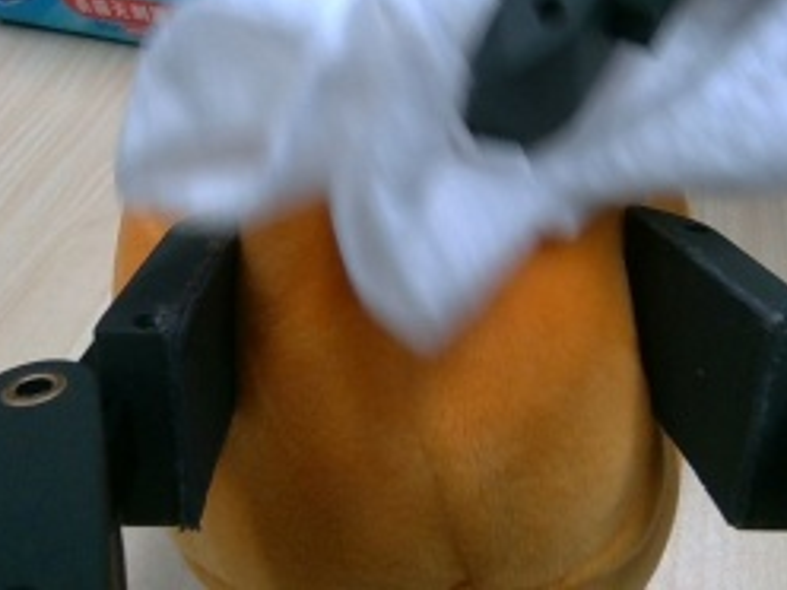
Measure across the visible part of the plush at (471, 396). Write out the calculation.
Actual span ≈ 4.9 cm
Edge pixels: (239, 396), (645, 396)
Apparent span = 645 − 239 = 406 px
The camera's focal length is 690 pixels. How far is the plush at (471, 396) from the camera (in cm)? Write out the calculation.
Distance from the camera = focal length × actual span / apparent span = 690 × 4.9 / 406 = 8.3 cm
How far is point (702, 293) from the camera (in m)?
0.08
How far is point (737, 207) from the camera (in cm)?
22.7
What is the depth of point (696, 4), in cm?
7.9
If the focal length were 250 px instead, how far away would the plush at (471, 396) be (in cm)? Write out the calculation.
Distance from the camera = focal length × actual span / apparent span = 250 × 4.9 / 406 = 3.0 cm
